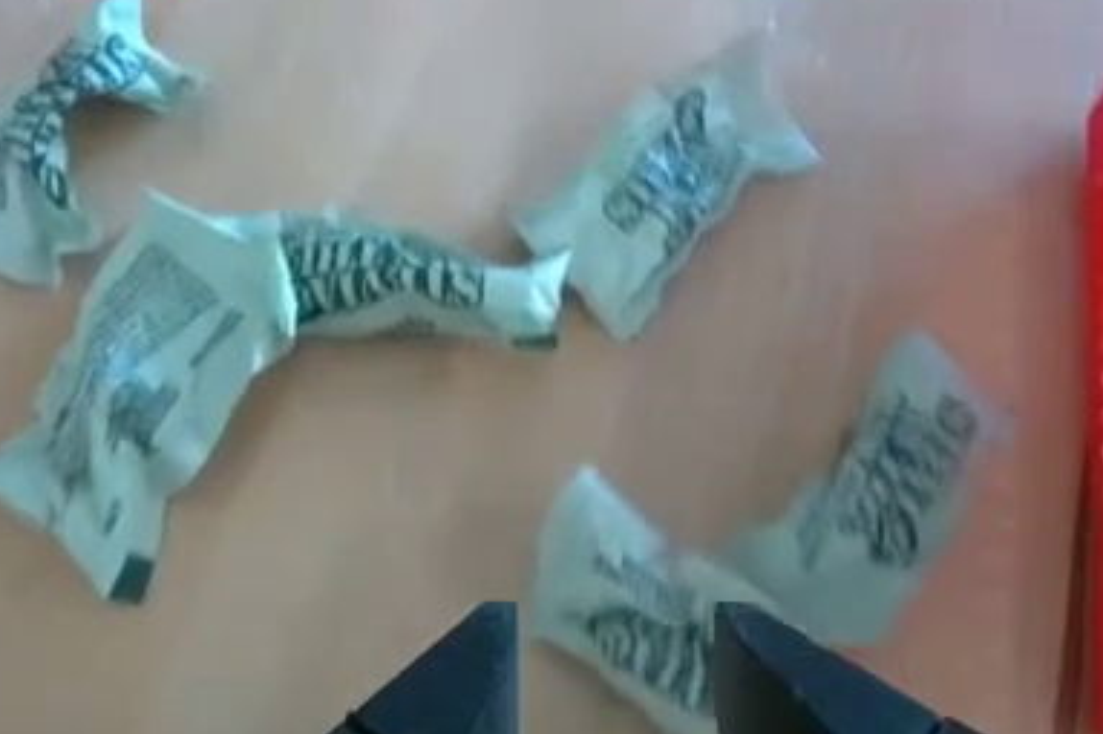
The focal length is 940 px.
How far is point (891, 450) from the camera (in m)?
0.143
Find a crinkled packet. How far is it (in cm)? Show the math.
Position in the image: (709, 133)
Edge pixels: (622, 117), (718, 217)
Size in pixels = √((718 − 622)² + (217 − 117)²) = 139 px
True size ≈ 2.3 cm
Depth = focal length × true size / size in pixels = 940 × 2.3 / 139 = 15.6 cm
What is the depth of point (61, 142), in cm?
13.9
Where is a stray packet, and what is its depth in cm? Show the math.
Position in the image: (836, 559)
Edge pixels: (838, 461), (944, 545)
Size in pixels = √((944 − 838)² + (545 − 461)²) = 135 px
True size ≈ 2.0 cm
Depth = focal length × true size / size in pixels = 940 × 2.0 / 135 = 13.9 cm
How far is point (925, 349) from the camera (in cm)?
15.5
